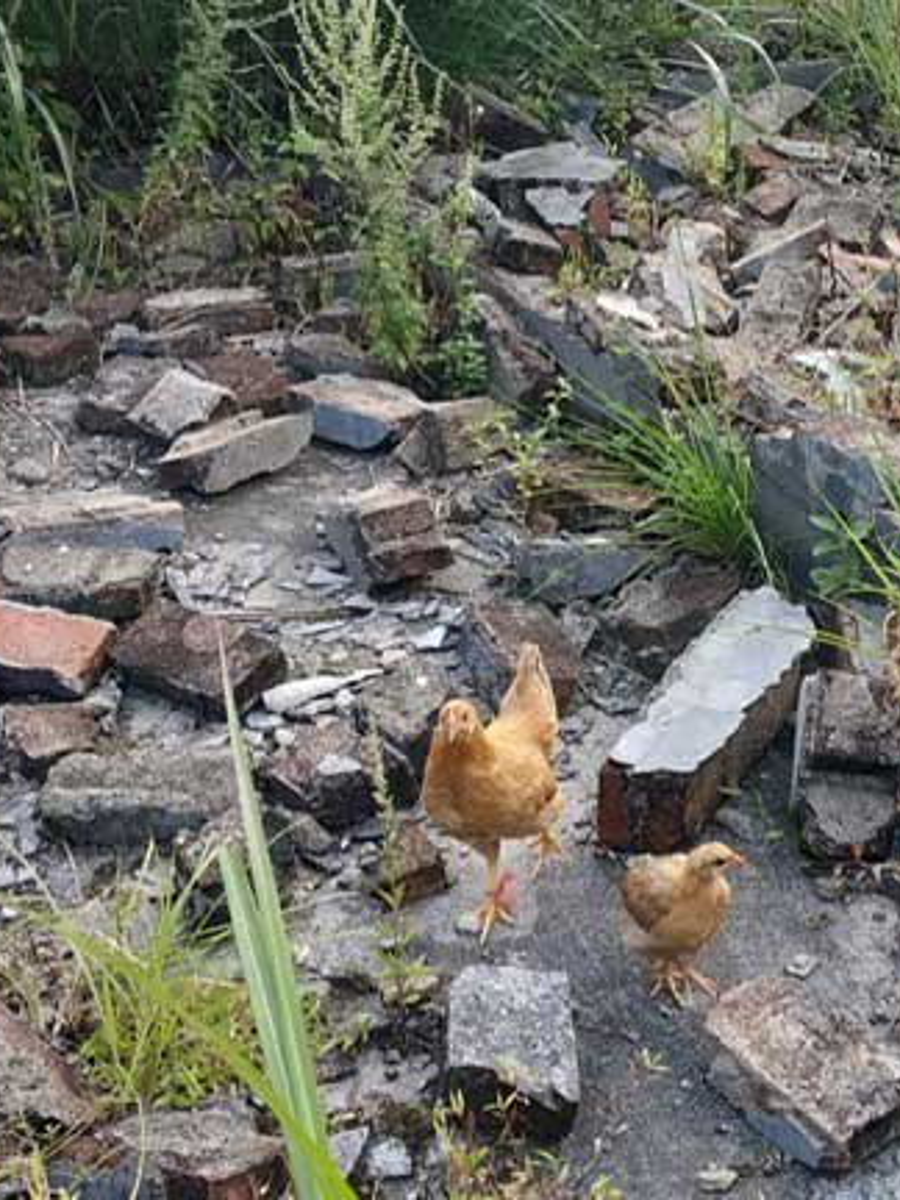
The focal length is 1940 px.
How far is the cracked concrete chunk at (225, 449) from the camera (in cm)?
499.2
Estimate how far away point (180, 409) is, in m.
5.10
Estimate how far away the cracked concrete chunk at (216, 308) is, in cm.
568.0
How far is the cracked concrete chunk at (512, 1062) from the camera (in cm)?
326.2
